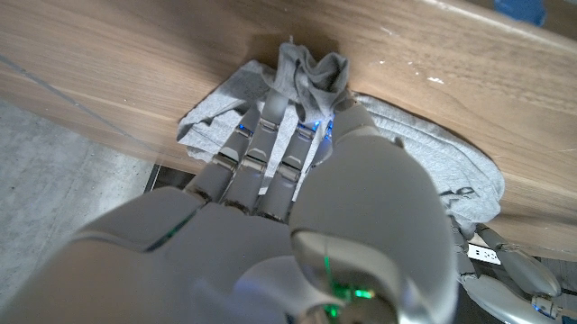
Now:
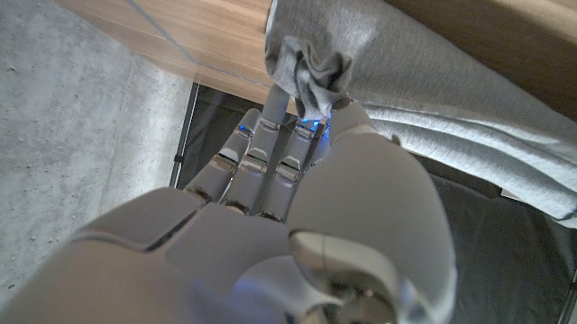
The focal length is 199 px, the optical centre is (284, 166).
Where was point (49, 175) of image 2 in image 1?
out of view
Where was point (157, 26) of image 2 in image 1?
[114, 127]
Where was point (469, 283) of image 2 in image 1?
out of view
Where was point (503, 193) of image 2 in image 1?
hidden
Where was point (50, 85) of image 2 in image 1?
out of view
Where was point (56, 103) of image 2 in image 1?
out of view
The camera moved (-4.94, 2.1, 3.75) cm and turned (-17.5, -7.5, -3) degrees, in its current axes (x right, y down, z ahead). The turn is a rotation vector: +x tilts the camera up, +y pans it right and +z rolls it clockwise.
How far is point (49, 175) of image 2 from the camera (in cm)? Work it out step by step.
Match in image 1: out of view, so can't triangulate
Estimated depth ≈ 45.7 cm
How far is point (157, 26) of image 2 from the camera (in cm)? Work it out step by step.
Match in image 1: (114, 127)
Lens distortion: small, but non-square pixels can throw off triangulation
Estimated depth ≈ 34.5 cm
